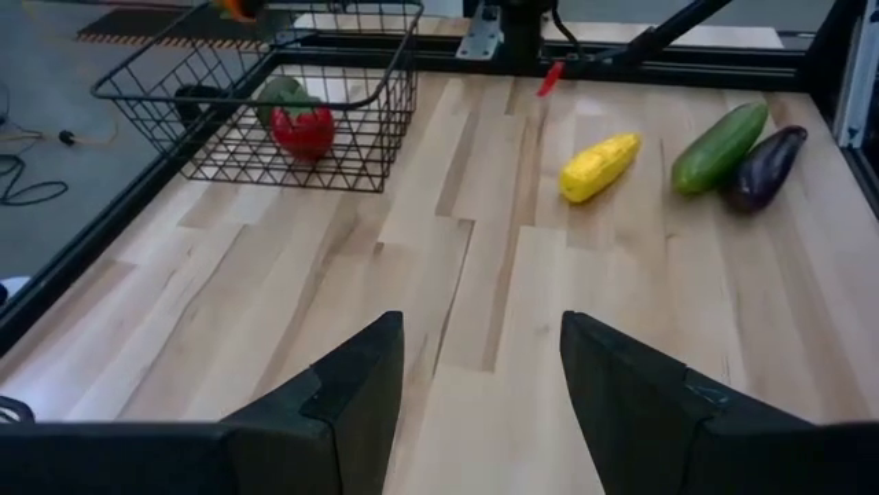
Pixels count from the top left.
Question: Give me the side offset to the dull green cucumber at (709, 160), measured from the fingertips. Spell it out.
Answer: Twenty-four centimetres to the right

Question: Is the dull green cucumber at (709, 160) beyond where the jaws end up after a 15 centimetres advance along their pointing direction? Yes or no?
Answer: Yes

